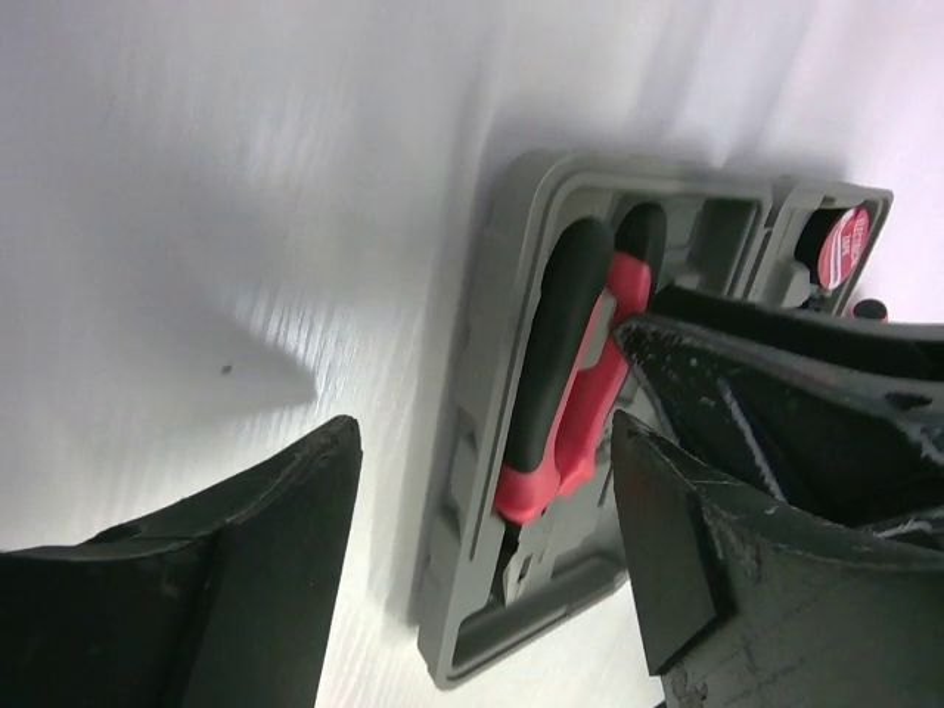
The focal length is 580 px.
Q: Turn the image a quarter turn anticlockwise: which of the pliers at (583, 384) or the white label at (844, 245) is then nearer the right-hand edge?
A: the pliers
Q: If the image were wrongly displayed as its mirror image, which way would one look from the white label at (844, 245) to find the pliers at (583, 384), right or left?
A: right
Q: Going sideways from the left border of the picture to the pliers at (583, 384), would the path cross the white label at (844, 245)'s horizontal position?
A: no
